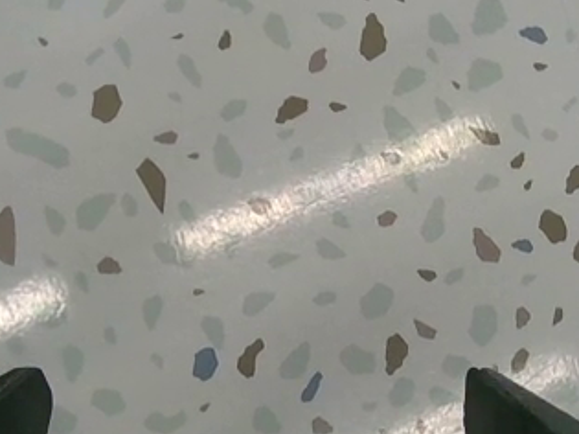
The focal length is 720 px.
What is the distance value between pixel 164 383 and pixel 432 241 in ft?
0.502

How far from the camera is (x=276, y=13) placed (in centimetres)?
37.4

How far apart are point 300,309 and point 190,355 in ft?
0.192

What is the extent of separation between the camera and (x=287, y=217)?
0.360 metres

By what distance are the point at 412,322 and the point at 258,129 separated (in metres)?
0.125

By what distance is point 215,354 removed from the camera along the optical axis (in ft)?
1.133

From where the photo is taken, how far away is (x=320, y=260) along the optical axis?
360 mm

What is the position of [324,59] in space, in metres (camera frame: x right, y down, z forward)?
(0.018, -0.080, 0.375)

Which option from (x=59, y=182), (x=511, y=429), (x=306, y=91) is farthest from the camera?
(x=306, y=91)

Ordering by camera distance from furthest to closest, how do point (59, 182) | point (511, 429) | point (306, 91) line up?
point (306, 91) → point (59, 182) → point (511, 429)

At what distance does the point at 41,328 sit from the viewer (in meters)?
0.334

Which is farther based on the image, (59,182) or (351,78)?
(351,78)

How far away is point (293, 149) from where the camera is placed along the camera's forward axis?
36.5 centimetres

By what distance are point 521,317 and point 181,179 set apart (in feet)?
0.623

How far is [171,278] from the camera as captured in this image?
34.7cm

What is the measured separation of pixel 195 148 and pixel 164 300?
0.251 feet

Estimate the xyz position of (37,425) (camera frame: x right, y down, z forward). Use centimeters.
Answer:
(-5.0, 4.1, 14.0)

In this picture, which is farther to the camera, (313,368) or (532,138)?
(532,138)

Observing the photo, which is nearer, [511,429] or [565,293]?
[511,429]

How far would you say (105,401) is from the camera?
1.095 feet

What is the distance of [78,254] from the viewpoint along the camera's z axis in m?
0.341

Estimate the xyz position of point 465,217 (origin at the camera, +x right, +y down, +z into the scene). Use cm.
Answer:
(9.2, 0.1, 37.6)

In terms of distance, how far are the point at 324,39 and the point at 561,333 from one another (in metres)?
0.199
